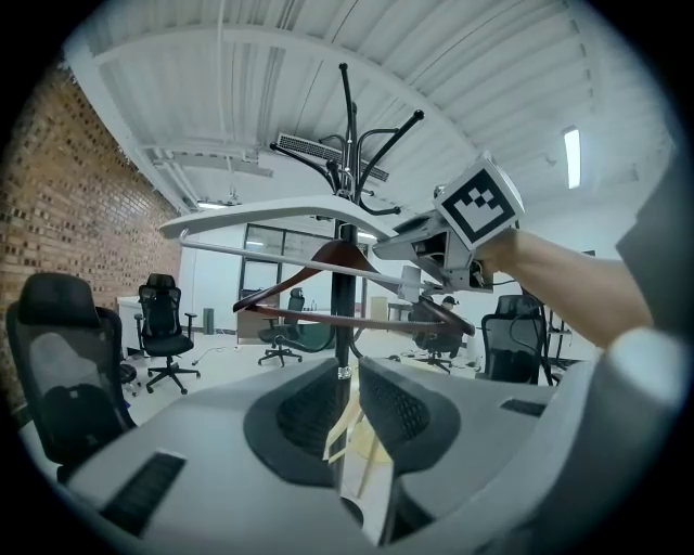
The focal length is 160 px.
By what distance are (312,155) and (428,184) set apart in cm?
289.0

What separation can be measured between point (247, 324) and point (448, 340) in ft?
17.310

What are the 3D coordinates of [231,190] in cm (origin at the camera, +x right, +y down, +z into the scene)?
(-286.4, -205.3, 330.4)

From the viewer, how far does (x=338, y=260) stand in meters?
0.417

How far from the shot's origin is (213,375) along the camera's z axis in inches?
87.23

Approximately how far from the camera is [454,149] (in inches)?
91.77

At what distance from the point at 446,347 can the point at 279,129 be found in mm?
5550

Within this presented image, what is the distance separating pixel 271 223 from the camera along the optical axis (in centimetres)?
590.1

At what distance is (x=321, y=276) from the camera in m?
6.878

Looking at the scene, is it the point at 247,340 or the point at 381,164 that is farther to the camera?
the point at 247,340

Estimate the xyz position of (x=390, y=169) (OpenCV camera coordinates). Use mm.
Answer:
(941, -2295, 3226)

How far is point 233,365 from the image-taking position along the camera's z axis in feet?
9.077

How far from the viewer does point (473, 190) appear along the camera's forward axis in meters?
0.156

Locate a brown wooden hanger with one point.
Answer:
(337, 258)

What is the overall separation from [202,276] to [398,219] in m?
6.987

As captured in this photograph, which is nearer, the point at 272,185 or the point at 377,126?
the point at 377,126

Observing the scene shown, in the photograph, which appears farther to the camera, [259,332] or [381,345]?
[381,345]

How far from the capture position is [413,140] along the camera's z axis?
2354 mm
